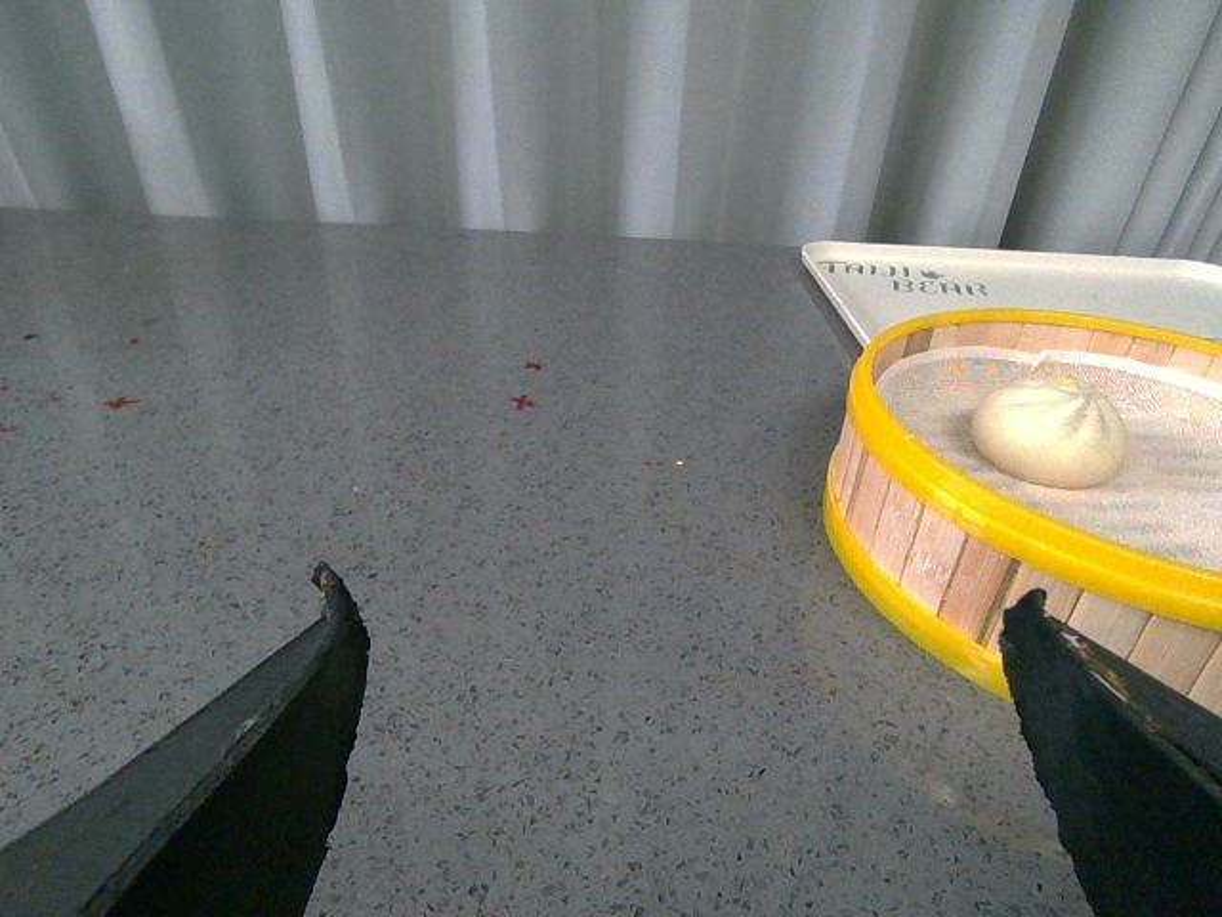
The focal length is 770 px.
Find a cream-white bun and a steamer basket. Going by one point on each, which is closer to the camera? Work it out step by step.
Cream-white bun: pixel (1051, 430), depth ≈ 30.6 cm
Steamer basket: pixel (944, 553), depth ≈ 24.6 cm
Compare the depths: 24.6 < 30.6
Closer: steamer basket
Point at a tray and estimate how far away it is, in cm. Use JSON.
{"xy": [881, 287], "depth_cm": 60.9}
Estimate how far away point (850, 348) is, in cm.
50.0
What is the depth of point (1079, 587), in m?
0.216
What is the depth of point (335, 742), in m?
0.088
